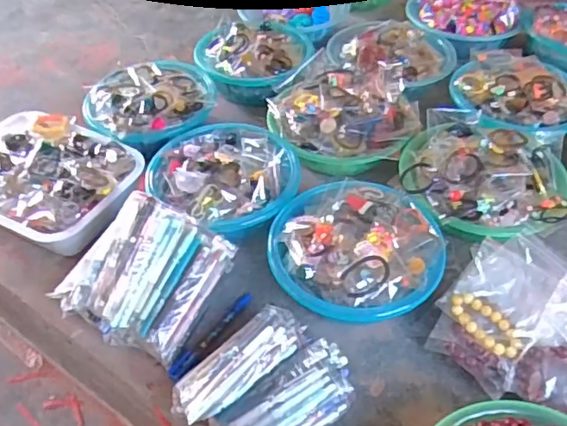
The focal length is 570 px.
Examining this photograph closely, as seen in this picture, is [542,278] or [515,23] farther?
[515,23]

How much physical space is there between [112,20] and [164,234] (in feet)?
2.724

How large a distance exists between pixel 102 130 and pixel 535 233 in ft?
2.182

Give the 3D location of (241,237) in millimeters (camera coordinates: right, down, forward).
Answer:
(-59, 35, 800)

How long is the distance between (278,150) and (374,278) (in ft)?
0.900

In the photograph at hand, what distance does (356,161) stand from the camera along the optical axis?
0.913 m

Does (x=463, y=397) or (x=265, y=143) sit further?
(x=265, y=143)

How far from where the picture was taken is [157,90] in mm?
953

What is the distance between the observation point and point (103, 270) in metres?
0.681

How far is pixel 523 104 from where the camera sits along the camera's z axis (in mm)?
912

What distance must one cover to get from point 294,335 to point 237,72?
1.845 ft

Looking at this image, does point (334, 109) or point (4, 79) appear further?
point (4, 79)

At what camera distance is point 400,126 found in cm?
90.3

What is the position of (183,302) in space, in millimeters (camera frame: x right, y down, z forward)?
(-122, 108, 687)

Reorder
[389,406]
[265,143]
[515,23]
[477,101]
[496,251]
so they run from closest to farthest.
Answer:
1. [389,406]
2. [496,251]
3. [265,143]
4. [477,101]
5. [515,23]

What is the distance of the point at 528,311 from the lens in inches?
27.47

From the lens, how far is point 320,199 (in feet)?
2.614

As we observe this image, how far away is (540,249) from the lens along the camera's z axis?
2.399 feet

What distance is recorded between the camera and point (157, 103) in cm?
92.8

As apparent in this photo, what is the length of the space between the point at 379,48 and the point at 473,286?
0.531m

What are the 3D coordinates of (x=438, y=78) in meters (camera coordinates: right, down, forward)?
(0.292, -0.253, 1.069)

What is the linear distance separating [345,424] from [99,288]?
0.328m

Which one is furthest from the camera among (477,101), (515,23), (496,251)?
(515,23)
